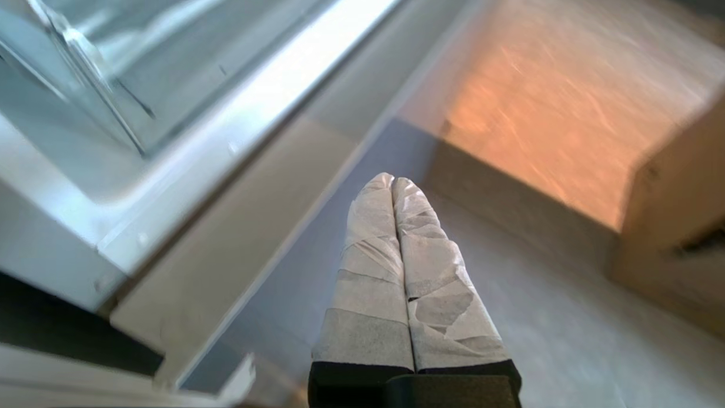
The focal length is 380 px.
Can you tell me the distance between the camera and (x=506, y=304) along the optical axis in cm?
107.4

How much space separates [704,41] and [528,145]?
1.145m

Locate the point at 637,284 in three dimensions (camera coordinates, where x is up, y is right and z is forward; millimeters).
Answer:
(-227, 772, 1084)

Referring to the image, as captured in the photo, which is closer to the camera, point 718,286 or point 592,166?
point 718,286

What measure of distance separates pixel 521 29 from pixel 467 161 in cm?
80.0

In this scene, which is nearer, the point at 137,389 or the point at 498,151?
the point at 137,389

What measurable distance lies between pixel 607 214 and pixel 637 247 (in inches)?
8.64

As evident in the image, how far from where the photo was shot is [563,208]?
124.5cm

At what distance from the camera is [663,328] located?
1079 mm

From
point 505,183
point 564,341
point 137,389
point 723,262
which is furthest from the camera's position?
point 505,183

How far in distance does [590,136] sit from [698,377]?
812mm

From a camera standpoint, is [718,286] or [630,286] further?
[630,286]

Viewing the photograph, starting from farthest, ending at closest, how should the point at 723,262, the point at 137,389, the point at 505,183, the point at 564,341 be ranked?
the point at 505,183 > the point at 564,341 > the point at 723,262 > the point at 137,389

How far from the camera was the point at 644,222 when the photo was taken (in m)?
1.083

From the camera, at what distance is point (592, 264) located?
115.8cm

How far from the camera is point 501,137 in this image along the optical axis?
137.3cm

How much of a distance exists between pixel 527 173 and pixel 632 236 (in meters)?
0.357

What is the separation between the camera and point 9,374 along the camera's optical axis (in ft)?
0.768

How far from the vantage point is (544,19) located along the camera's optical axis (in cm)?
173.1

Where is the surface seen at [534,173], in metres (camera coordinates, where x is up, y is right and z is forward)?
(0.102, 0.580, 1.309)

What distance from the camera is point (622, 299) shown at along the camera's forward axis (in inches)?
43.66

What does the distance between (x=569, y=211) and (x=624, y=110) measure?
568 mm

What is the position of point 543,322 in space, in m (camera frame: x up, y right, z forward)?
(-0.328, 0.498, 1.058)
